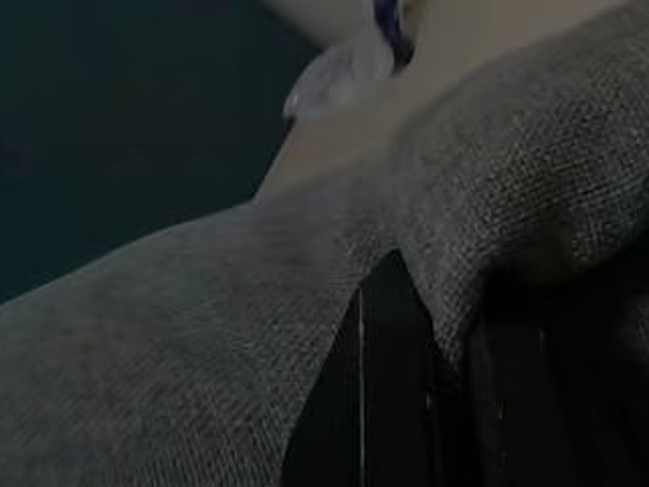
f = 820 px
What distance is point (241,378) from the camera at? Answer in a sentence. Answer: Point (241,378) appears at a camera distance of 10.7 centimetres.
Tell me how far into the scene point (326,439) sits, measured from the camera. Answer in a sentence. Answer: The estimated depth of point (326,439) from the camera is 7.8 centimetres.
From the camera, how far is point (176,324)? Answer in a sentence. Answer: As far as I can tell, point (176,324) is 12.1 centimetres from the camera.
What's the range from the camera to point (599,61)? Answer in a sentence. Answer: In this image, the depth of point (599,61) is roughly 9.0 centimetres.
Please determine whether point (197,354) is closer to the camera than point (439,473). Answer: no
what is distance of point (314,441) to the camera
Answer in a sentence. Answer: The distance from the camera to point (314,441) is 7.9 centimetres.
Roughly how far is point (599,61) from point (176,324) in the actual scene? Tell me briefly. Answer: Straight-line distance, point (599,61) to point (176,324): 6.9 centimetres.
